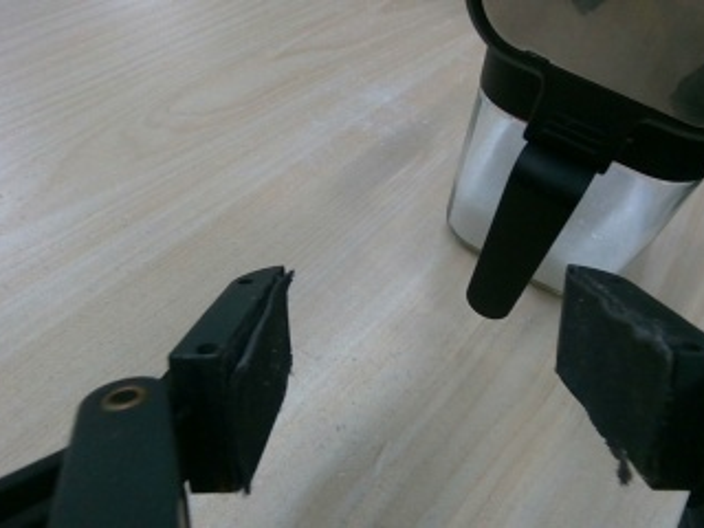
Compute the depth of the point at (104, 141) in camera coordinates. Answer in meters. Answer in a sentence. The distance from the camera to the point at (104, 141) is 0.220 m.
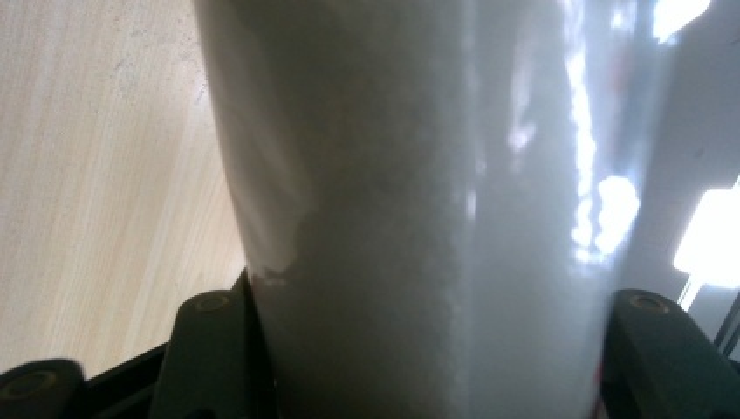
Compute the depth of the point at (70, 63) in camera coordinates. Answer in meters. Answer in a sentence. The distance from the camera to the point at (70, 63) is 0.151 m.
